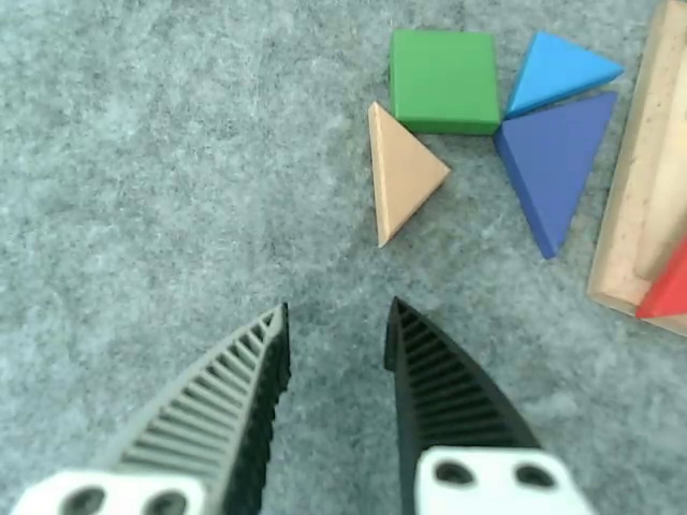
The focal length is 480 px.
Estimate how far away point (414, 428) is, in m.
0.088
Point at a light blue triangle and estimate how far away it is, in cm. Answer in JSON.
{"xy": [559, 70], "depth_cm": 16.8}
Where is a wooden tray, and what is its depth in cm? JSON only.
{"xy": [645, 220], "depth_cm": 16.0}
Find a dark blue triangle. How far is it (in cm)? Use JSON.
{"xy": [547, 147], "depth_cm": 16.2}
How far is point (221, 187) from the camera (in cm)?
15.6
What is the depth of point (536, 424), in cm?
15.0
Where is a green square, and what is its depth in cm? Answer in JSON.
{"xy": [444, 90], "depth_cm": 16.1}
